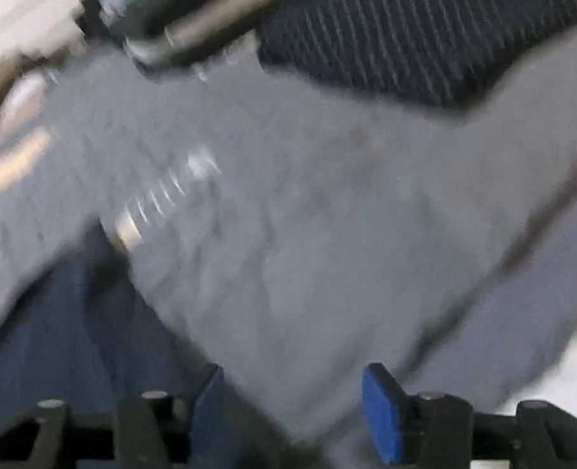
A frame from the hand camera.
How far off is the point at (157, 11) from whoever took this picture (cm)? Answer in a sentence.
In this image, the depth of the point at (157, 11) is roughly 62 cm.
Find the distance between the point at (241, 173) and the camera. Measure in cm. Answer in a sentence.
The point at (241, 173) lies at roughly 37 cm from the camera.
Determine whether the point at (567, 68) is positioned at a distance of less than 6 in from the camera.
No
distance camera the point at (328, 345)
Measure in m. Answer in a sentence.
From the viewpoint of this photo, the point at (328, 345) is 0.23 m away.
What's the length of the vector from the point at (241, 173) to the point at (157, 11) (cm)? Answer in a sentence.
The point at (241, 173) and the point at (157, 11) are 40 cm apart.
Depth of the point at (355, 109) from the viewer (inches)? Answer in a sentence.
The camera sees the point at (355, 109) at a depth of 15 in.
